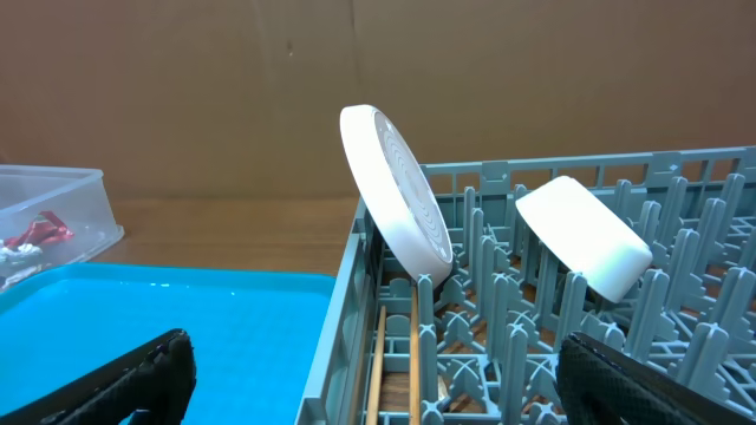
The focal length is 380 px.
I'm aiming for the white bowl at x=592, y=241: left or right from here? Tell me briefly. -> Aligning the TCP with the white bowl at x=592, y=241 requires a shift to the right.
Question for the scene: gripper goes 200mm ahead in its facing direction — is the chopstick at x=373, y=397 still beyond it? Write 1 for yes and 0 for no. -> 0
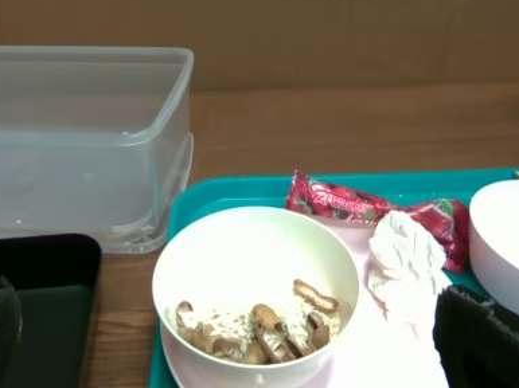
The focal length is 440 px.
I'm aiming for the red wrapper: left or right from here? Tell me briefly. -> Aligning the TCP with the red wrapper requires a shift to the right.
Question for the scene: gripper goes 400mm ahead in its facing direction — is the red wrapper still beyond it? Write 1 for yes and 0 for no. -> 0
